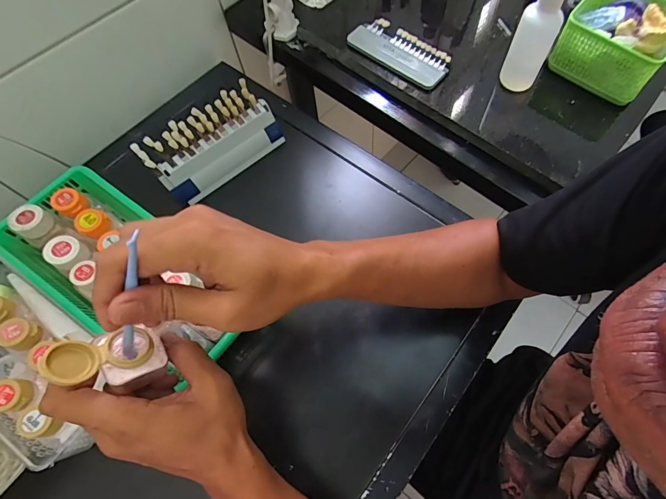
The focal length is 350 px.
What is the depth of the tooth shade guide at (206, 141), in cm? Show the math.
Edges: (156, 178), (270, 109)
Actual size ~ 18.1 cm
Size in pixels = sqrt((270 - 156)**2 + (178 - 109)**2) = 133 px
Depth = focal length * actual size / size in pixels = 350 * 18.1 / 133 = 47.6 cm
